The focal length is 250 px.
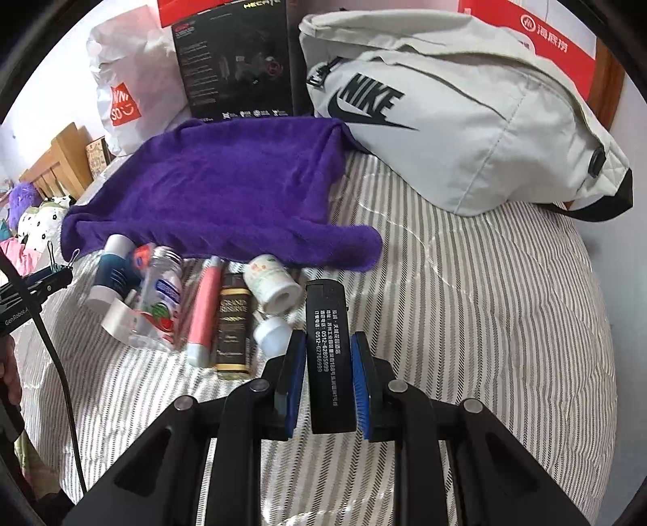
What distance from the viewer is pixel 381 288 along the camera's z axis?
182 millimetres

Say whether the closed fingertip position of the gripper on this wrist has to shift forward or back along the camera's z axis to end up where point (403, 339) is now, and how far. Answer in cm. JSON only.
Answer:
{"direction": "forward", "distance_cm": 3.0}

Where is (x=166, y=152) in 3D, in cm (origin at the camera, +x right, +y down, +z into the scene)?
(-25.9, -19.6, 29.9)

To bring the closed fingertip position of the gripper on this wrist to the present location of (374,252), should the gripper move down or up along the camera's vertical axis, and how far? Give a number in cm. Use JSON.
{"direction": "up", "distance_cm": 5.2}

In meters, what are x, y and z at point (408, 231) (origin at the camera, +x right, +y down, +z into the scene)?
(0.072, -0.039, 0.214)

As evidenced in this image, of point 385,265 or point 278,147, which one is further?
point 278,147

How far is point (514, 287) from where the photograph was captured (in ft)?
0.59

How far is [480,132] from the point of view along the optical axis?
14.5cm

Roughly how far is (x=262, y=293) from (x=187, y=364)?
0.259 feet

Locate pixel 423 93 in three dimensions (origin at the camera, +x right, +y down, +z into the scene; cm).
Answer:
(8.5, -16.2, 16.7)

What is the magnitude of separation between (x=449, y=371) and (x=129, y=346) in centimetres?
24.9

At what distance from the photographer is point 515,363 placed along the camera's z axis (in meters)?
0.14

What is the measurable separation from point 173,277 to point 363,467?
18.8 cm

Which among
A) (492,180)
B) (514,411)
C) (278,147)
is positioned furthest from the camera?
(278,147)

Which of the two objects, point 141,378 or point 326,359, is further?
point 141,378

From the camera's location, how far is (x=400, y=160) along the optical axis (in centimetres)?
23.2

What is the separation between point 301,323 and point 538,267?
0.798 ft

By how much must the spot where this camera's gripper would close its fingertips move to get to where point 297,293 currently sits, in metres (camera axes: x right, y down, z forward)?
(-0.023, -0.024, 0.038)

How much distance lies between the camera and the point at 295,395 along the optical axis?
7.7 cm

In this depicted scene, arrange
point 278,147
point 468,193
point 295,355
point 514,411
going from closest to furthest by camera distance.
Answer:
point 295,355, point 514,411, point 468,193, point 278,147

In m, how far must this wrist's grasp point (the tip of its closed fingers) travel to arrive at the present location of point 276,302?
0.05

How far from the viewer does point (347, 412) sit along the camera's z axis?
0.10 m

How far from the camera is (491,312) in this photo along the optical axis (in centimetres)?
16.9

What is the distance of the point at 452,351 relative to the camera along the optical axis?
0.501 feet

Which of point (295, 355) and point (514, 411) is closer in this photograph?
point (295, 355)

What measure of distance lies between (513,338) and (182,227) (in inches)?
10.99

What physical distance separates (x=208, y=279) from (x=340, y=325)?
11.0cm
